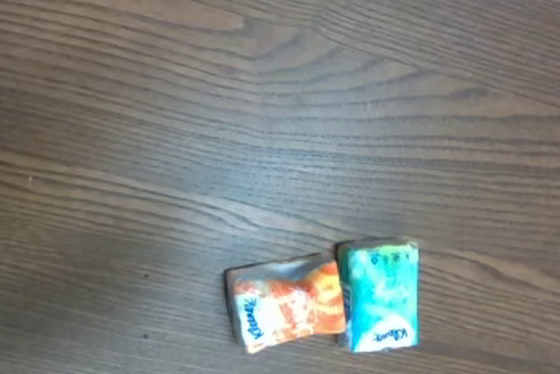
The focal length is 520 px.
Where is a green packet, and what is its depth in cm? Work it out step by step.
Position in the image: (376, 260)
Edges: (377, 240), (379, 350)
Apparent size = √((379 − 377)² + (350 − 240)²) = 110 px
Physical size ≈ 7.6 cm
Depth = focal length × physical size / apparent size = 520 × 7.6 / 110 = 35.9 cm
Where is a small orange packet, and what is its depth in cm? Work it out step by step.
Position in the image: (285, 296)
Edges: (231, 313), (341, 293)
Apparent size = √((341 − 231)² + (313 − 293)²) = 112 px
Physical size ≈ 7.5 cm
Depth = focal length × physical size / apparent size = 520 × 7.5 / 112 = 34.8 cm
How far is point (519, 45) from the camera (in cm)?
37.6
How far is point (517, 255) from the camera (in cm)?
39.7
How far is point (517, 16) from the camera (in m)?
0.373
